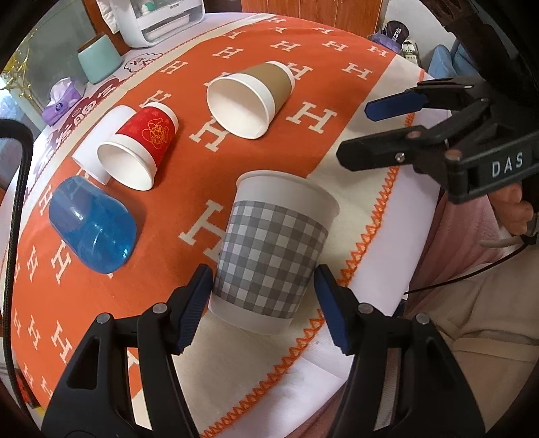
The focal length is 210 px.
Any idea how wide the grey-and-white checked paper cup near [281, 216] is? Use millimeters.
56 mm
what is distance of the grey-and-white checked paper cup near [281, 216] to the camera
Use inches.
4.3 in
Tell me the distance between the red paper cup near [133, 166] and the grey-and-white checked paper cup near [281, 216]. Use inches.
6.8 in
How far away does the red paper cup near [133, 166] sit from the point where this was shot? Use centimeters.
18.4 cm
